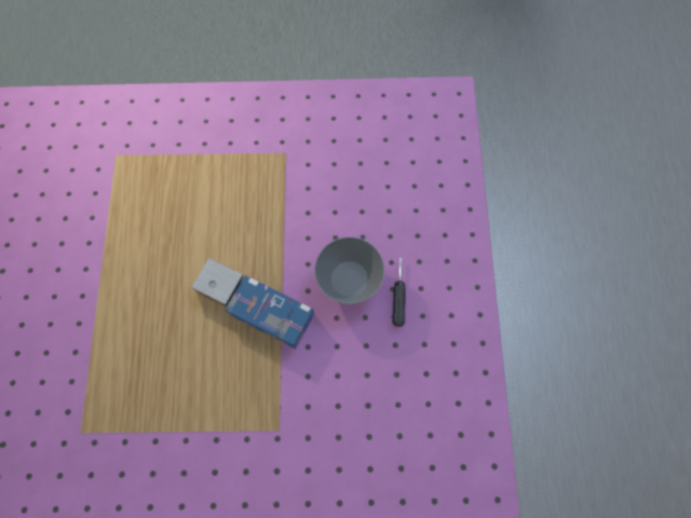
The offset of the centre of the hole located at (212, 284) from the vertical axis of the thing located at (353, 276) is 217 mm.
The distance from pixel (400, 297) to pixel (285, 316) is 183 mm.
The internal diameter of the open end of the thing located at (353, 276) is 106 mm.
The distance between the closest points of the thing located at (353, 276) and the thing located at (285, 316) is 29 mm.
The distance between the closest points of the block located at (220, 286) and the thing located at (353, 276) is 117 mm.
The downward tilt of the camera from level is 71°.
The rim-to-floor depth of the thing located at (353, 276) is 50 mm.
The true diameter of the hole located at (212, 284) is 13 mm.
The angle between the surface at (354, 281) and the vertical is 90°.
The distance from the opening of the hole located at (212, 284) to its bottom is 7 mm.
